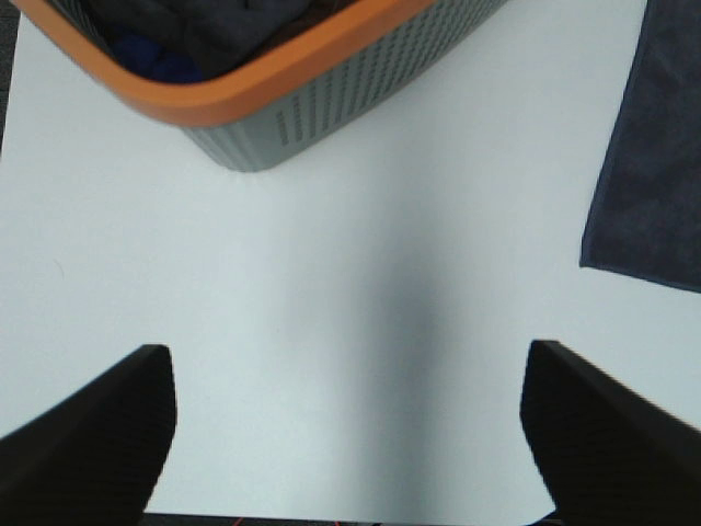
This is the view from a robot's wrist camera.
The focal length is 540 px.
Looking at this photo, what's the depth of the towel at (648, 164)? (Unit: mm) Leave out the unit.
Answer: 419
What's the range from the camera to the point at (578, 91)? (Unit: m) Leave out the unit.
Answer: 0.427
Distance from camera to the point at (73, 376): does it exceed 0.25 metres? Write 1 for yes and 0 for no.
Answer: 1
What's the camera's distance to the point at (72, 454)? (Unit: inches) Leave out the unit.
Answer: 3.1
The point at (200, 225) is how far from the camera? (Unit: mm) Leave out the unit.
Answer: 400
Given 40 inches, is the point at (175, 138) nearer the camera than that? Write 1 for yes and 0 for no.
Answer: 1
